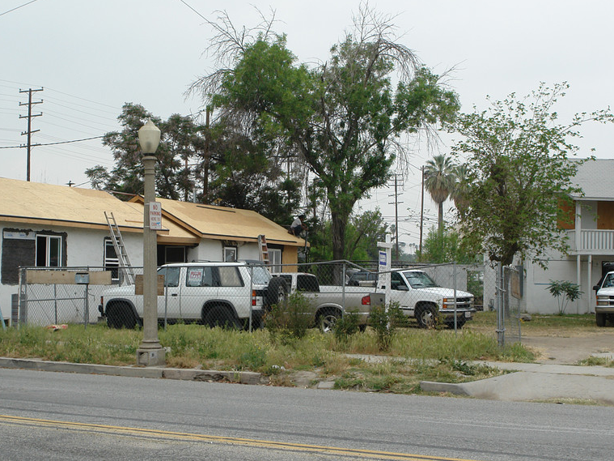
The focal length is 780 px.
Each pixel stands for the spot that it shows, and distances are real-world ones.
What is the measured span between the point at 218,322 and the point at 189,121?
29252 millimetres

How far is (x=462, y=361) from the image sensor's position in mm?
13274

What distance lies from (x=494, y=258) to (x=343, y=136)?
32.8 feet

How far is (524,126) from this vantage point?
27659 millimetres

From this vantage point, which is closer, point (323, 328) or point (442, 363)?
point (442, 363)

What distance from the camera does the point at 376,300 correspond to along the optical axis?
1839 centimetres

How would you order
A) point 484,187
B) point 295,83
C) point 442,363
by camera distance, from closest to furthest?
point 442,363
point 484,187
point 295,83

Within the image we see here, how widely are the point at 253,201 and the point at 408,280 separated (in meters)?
19.4

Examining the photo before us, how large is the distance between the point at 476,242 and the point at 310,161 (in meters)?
9.96

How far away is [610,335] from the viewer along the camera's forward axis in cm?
2213

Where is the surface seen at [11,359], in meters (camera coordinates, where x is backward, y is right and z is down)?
(-14.31, -5.51, 2.40)

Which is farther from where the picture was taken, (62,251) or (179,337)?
(62,251)

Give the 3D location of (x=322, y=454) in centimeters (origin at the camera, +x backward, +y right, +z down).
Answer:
(-664, 13, 190)

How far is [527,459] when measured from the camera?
6.57 meters

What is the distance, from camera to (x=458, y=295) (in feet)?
71.9

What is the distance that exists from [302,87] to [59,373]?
72.7ft

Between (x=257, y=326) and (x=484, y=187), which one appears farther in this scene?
(x=484, y=187)

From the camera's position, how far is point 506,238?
27702mm

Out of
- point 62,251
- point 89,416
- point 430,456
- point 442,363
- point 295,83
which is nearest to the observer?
point 430,456

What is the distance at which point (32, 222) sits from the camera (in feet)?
69.3

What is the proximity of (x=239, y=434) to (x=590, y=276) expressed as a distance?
96.1 feet

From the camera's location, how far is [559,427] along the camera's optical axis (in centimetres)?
846

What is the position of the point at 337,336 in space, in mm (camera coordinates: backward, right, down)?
(-15685, 612, 2131)
